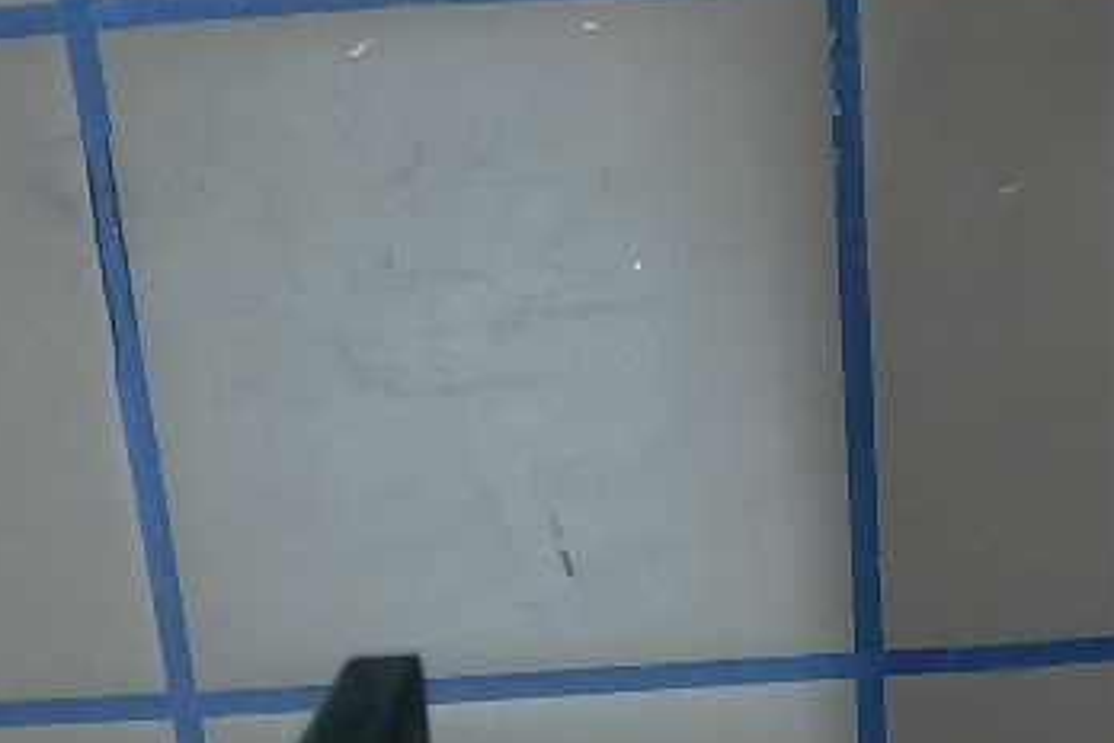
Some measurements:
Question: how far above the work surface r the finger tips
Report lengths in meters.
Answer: 0.338

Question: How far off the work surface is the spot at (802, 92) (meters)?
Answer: 0.000

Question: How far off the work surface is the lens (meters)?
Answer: 0.484

